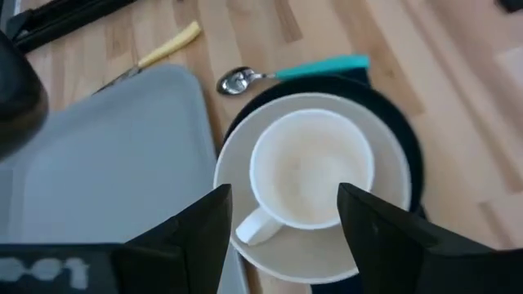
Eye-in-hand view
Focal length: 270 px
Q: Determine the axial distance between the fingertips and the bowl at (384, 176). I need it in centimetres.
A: 9.2 cm.
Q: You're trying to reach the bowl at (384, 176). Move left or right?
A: Right.
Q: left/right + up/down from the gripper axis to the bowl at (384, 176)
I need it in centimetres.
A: Right 8.5 cm, down 3.5 cm.
